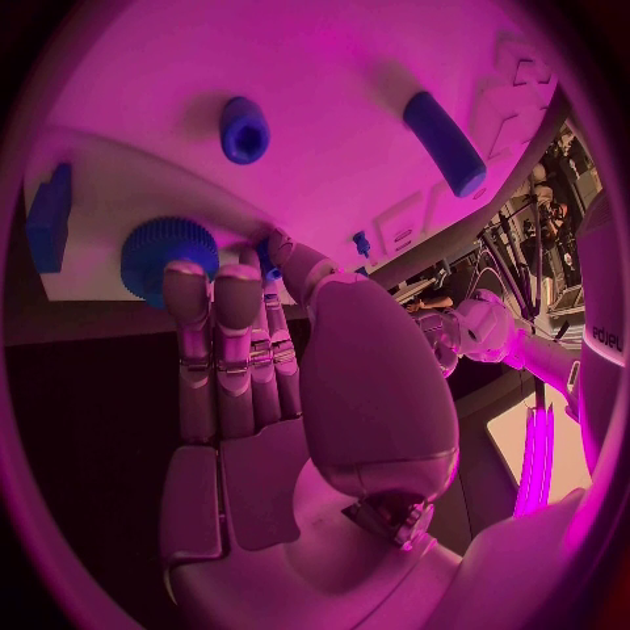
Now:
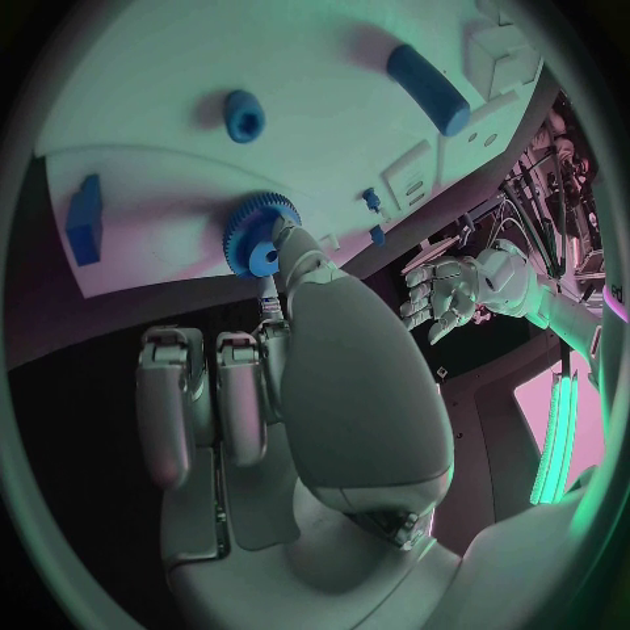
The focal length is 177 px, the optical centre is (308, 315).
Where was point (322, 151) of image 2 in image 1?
[319, 188]
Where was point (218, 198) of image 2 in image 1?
[200, 221]
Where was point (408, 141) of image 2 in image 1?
[405, 190]
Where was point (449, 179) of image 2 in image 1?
[435, 228]
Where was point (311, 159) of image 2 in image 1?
[307, 195]
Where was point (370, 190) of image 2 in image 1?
[361, 234]
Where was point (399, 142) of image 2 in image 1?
[397, 190]
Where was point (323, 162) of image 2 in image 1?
[319, 200]
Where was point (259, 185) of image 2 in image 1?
[246, 214]
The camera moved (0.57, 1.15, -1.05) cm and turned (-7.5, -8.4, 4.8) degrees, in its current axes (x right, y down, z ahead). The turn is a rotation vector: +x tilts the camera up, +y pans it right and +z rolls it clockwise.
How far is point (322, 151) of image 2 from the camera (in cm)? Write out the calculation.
In image 1: (319, 188)
Lens distortion: too large to triangulate
Depth: about 9.7 cm
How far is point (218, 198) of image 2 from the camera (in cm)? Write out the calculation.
In image 1: (200, 221)
Lens distortion: too large to triangulate
Depth: about 9.4 cm
